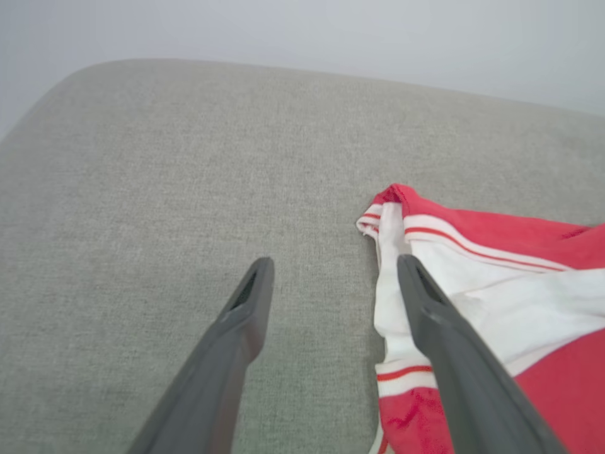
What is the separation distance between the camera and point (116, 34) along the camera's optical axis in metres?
0.456

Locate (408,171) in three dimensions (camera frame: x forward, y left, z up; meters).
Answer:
(0.234, -0.083, 0.044)

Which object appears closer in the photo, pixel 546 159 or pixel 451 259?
pixel 451 259

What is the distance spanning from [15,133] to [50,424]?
0.859ft

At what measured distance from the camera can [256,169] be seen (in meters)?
0.245

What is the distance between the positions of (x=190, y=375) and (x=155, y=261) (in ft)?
0.510

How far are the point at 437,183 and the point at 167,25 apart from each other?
1.478 feet

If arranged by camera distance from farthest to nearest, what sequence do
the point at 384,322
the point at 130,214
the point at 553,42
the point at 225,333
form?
1. the point at 553,42
2. the point at 130,214
3. the point at 384,322
4. the point at 225,333

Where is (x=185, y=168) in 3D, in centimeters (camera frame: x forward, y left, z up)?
(25.1, 9.1, 4.6)

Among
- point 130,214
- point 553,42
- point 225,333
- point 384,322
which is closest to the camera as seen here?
point 225,333

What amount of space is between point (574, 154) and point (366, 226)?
211 millimetres

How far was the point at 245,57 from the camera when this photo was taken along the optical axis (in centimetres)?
47.8

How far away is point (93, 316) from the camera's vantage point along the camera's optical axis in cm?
18.6

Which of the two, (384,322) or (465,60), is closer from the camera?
(384,322)

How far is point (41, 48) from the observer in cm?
47.4

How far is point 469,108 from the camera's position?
0.279 metres

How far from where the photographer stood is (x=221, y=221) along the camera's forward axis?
8.61 inches

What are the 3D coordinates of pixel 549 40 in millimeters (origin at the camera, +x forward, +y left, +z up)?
(434, -400, 305)

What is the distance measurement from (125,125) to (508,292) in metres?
0.330

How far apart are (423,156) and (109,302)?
0.789 ft

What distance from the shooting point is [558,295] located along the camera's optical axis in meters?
0.154

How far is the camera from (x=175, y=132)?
0.280 meters
